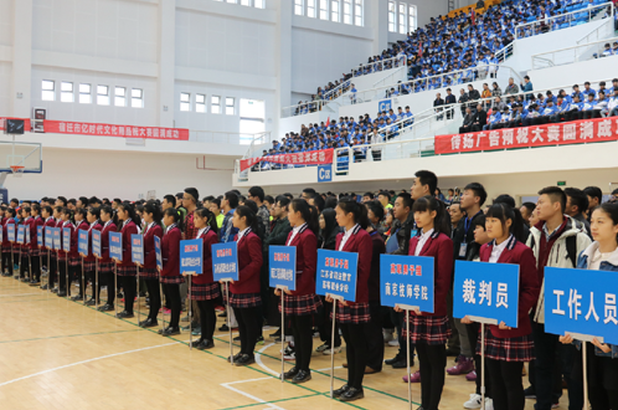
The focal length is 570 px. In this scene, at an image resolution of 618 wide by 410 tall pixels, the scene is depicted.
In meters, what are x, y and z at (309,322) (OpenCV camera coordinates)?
(0.01, 1.17, 5.68)

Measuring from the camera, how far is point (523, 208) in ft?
20.5

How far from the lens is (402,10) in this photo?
3366 cm

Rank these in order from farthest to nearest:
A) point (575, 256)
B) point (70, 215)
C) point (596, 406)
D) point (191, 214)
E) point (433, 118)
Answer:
1. point (433, 118)
2. point (70, 215)
3. point (191, 214)
4. point (575, 256)
5. point (596, 406)

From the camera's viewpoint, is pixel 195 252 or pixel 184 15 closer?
pixel 195 252

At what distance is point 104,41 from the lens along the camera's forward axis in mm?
25587

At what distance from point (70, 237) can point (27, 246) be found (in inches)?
129

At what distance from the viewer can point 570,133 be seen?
519 inches

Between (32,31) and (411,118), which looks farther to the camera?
(32,31)

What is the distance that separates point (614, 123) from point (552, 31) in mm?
8511

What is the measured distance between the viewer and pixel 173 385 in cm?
551

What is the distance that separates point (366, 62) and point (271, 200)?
25032mm

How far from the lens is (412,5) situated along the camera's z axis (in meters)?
34.0

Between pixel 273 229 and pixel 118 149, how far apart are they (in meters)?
19.5

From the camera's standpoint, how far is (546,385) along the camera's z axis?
4328 mm

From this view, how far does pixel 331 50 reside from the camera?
31.2m

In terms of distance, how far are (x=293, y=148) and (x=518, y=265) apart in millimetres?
21517

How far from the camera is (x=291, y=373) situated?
5.78 metres

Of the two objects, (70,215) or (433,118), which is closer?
(70,215)

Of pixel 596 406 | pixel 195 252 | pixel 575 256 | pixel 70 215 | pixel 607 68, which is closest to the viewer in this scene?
pixel 596 406

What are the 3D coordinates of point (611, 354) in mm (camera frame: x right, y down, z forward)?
(1738, 860, 3295)

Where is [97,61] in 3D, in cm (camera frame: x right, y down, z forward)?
(-940, -636, 2515)

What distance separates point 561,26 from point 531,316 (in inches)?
716
